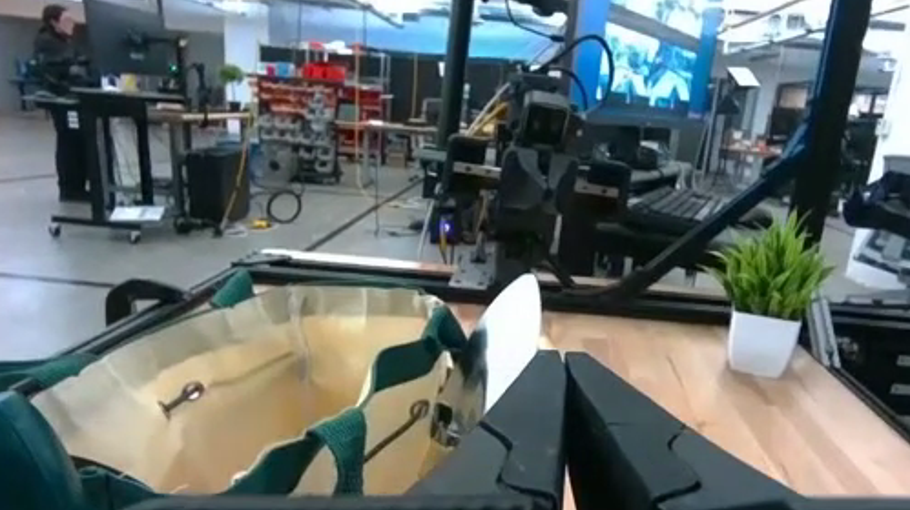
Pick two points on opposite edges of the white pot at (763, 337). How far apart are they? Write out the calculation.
True size ≈ 5.2 cm
Opposite edges: (727, 340), (792, 351)
Size in pixels = sqrt((792 - 727)^2 + (351 - 340)^2) = 66 px
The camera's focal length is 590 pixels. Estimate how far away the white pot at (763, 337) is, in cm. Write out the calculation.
Distance = focal length * true size / size in pixels = 590 * 5.2 / 66 = 46.5 cm
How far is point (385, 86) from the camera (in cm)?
417.6
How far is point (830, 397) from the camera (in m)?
0.446
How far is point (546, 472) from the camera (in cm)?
6.3
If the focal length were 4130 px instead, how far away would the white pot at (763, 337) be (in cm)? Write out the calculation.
Distance = focal length * true size / size in pixels = 4130 * 5.2 / 66 = 325.4 cm
